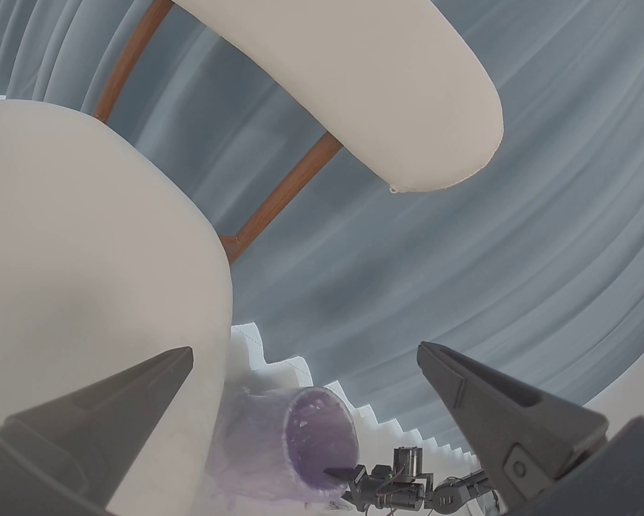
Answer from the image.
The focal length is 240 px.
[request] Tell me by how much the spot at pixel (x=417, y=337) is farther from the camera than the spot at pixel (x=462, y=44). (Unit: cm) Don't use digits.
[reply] Forty-eight centimetres.
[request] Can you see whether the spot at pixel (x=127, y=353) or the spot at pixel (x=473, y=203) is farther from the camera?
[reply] The spot at pixel (x=473, y=203).
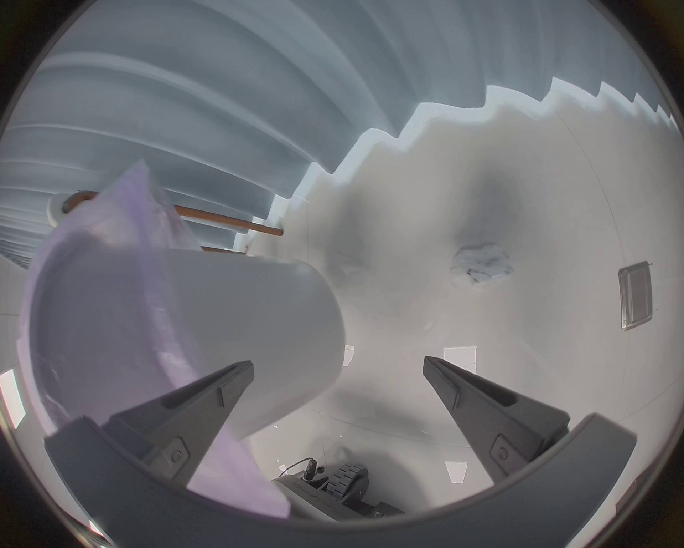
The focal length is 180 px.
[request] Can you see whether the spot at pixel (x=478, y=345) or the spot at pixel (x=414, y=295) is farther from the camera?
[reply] The spot at pixel (x=414, y=295).
